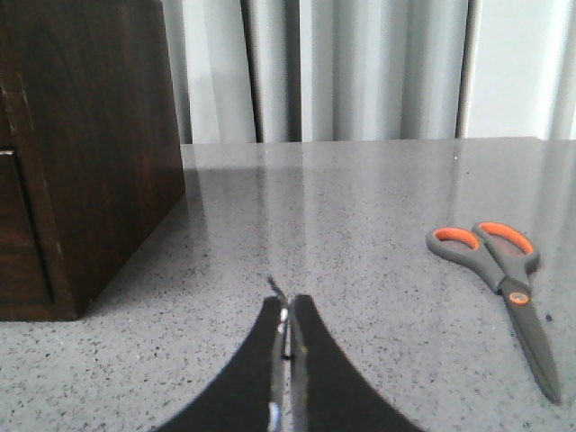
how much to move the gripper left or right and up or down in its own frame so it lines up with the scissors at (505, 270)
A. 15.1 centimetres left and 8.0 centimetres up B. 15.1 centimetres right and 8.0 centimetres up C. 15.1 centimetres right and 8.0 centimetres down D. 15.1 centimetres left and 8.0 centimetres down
C.
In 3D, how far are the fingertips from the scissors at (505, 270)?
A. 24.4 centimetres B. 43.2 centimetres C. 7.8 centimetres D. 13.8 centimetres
A.
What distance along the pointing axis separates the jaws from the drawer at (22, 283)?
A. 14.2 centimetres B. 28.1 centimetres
A.
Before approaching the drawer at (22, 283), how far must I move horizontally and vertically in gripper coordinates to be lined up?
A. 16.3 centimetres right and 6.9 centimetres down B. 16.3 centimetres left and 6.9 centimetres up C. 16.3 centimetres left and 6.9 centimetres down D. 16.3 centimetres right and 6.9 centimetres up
C.
